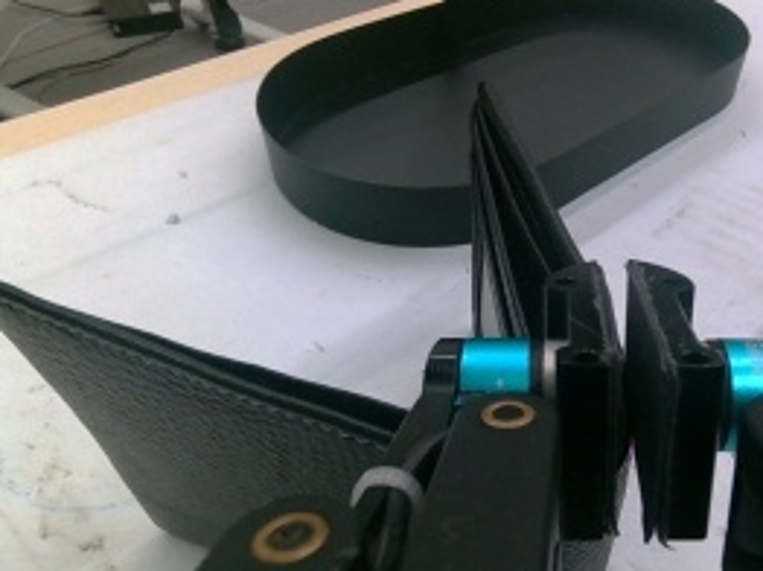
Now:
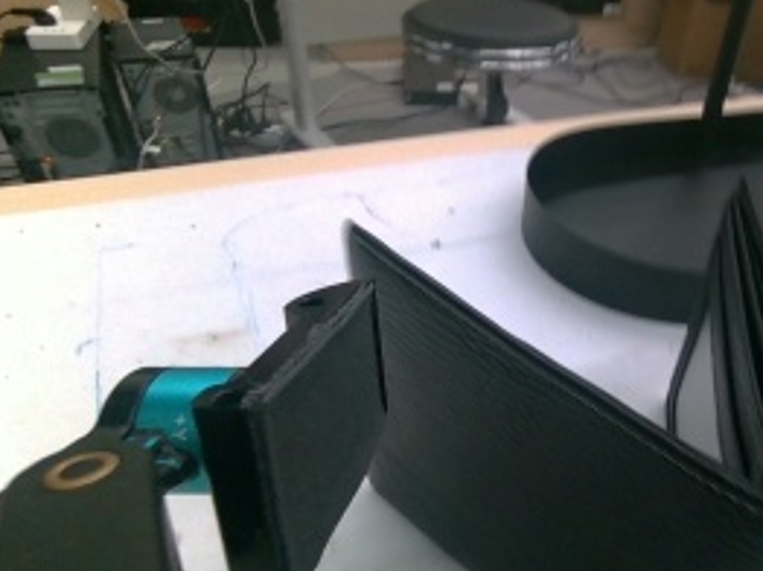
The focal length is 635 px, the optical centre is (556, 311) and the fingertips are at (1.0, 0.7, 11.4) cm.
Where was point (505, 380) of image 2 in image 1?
[234, 420]
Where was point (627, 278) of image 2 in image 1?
[401, 209]
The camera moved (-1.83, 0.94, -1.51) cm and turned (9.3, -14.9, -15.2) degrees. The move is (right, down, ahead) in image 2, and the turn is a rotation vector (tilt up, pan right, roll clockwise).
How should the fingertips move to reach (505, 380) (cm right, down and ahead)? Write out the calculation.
Match in image 1: (234, 420)
Lens distortion: small
With the camera's turn undone = (234, 420) rotated by (-9.3, 14.9, 15.2) degrees = (385, 450)
Shift in x = 385 - 505 = -120 px
Pixels from centre = 385 - 556 = -171 px
Depth = (focal length * move right - pixels from centre * move ahead) / shift = (635 * (-1.83) - (-171) * (-1.51)) / (-120) = (-1162.05 - 258.21) / (-120) = -1420.26 / (-120) = 11.8 cm
Right of the camera = (x - centre x) * depth / focal length = (505 - 556) * 11.8 / 635 = -0.9 cm
Down from the camera = (y - centre y) * depth / focal length = (380 - 311) * 11.8 / 635 = 1.3 cm
From the fingertips = (right, down, depth) - fingertips = (-0.9, 1.3, 11.8) - (1.0, 0.7, 11.4) = (-1.9, 0.6, 0.4) cm
Between the fingers? yes
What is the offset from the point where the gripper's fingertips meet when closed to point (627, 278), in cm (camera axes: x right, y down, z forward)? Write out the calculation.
Match in image 1: (401, 209)
Lens distortion: small
With the camera's turn undone = (401, 209) rotated by (-9.3, 14.9, 15.2) degrees = (586, 299)
Shift in x = 586 - 627 = -41 px
Pixels from centre = 586 - 556 = 30 px
Depth = (focal length * move right - pixels from centre * move ahead) / shift = (635 * (-1.83) - 30 * (-1.51)) / (-41) = (-1162.05 - (-45.3)) / (-41) = -1116.75 / (-41) = 27.2 cm
Right of the camera = (x - centre x) * depth / focal length = (627 - 556) * 27.2 / 635 = 3.0 cm
Down from the camera = (y - centre y) * depth / focal length = (278 - 311) * 27.2 / 635 = -1.4 cm
From the fingertips = (right, down, depth) - fingertips = (3.0, -1.4, 27.2) - (1.0, 0.7, 11.4) = (2.0, -2.1, 15.8) cm
Between the fingers? no
